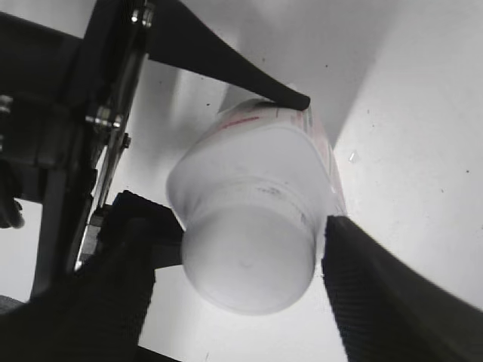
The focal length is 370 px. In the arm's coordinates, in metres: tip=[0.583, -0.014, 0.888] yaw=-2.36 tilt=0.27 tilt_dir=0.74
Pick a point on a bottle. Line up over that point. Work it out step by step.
Bottle: at (255, 190)
Where the gripper would land: (239, 244)
Error right in the image ≈ 0.006 m
Error up in the image ≈ 0.023 m
Image right, in the arm's axes = (cos(yaw), sin(yaw)) = (cos(-2.36), sin(-2.36)) = (-0.710, -0.704)
Image up, in the arm's axes = (-sin(yaw), cos(yaw)) = (0.704, -0.710)
Move = error right × image right + error up × image up = 0.006 × (-0.710, -0.704) + 0.023 × (0.704, -0.710) = (0.012, -0.021) m
Target = tip + move = (0.583, -0.014) + (0.012, -0.021) = (0.595, -0.035) m
Length of the move = √(0.012² + (-0.021)²) = 0.024 m
Lined up to begin with (within 0.02 m)? 0.024 ≥ 0.02, so no
